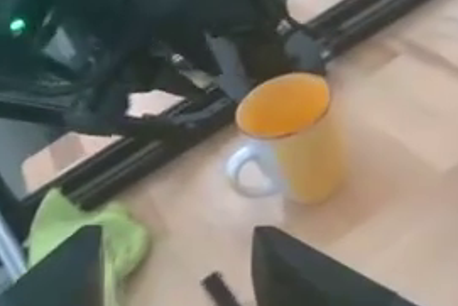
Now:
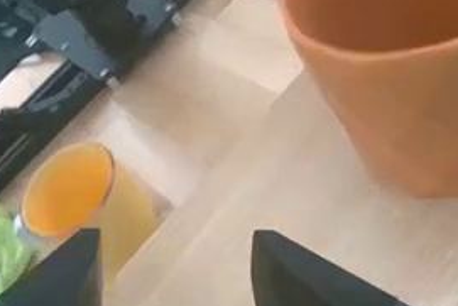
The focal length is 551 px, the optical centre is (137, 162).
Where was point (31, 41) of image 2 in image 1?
[176, 58]
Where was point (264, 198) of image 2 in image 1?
[430, 254]
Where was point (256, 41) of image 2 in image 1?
[410, 105]
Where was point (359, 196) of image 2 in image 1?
out of view
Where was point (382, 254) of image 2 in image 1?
out of view
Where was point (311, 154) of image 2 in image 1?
out of view
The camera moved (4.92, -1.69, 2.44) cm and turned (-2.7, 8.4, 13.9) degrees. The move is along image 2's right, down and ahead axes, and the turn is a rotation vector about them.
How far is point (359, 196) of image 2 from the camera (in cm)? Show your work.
In image 1: out of view, so can't triangulate
Depth ≈ 24.7 cm
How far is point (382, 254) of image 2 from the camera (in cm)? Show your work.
In image 1: out of view, so can't triangulate
Depth ≈ 22.7 cm
